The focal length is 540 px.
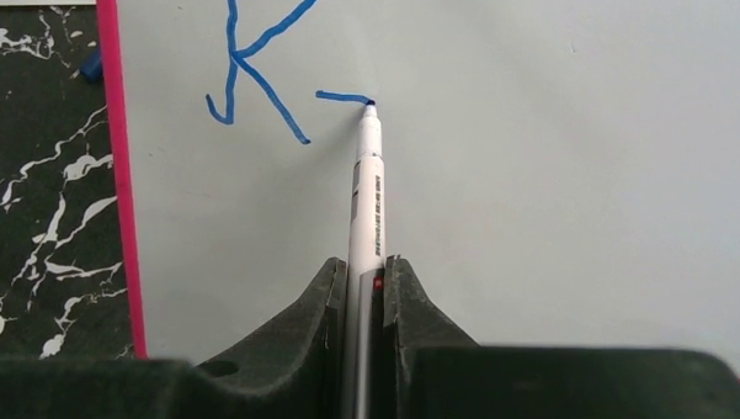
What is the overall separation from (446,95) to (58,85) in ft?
0.93

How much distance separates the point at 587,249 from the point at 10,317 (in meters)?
0.33

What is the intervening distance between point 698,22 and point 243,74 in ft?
0.52

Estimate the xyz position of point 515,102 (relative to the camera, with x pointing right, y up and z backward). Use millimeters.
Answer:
(55, 40, -198)

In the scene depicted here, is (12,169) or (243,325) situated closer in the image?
(243,325)

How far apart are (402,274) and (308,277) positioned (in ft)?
0.47

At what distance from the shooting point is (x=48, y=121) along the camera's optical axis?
34.8 centimetres

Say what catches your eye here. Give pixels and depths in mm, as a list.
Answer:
- marker [367, 190]: 159 mm

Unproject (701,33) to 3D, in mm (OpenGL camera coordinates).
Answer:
(117, 62, -181)

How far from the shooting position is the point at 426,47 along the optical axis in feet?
0.59

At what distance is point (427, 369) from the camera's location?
39 mm

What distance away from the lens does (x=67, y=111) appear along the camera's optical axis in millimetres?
352

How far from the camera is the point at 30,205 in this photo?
33.7 centimetres

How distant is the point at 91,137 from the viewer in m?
0.35

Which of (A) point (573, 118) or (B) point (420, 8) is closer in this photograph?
(B) point (420, 8)

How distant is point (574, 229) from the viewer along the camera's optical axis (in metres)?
0.25

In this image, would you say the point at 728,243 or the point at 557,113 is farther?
the point at 728,243

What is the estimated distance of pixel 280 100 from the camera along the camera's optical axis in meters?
0.19
